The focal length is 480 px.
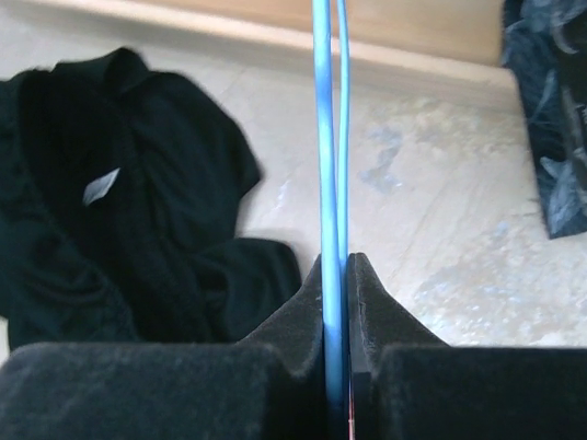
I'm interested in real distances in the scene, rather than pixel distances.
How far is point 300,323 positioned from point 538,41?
371mm

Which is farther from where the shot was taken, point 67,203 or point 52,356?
point 67,203

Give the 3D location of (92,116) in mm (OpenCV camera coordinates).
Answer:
(-159, -83, 398)

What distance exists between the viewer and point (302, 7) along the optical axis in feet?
1.387

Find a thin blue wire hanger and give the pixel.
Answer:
[326,107]

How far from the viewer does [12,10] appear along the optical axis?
0.438 meters

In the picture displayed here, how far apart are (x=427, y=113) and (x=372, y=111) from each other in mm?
48

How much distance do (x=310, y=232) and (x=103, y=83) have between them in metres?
0.211

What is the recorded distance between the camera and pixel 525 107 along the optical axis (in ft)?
1.149

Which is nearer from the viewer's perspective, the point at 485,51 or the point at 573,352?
the point at 573,352

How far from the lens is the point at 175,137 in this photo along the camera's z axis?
0.409 meters

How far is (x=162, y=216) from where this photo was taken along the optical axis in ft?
1.341

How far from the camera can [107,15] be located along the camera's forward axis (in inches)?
15.61

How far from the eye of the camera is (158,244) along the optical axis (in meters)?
0.390

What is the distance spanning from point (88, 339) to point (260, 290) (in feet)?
0.403

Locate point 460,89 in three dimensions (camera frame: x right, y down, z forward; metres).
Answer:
(0.135, -0.106, 0.369)

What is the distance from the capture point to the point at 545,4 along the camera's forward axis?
1.238 feet

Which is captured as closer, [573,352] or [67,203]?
[573,352]
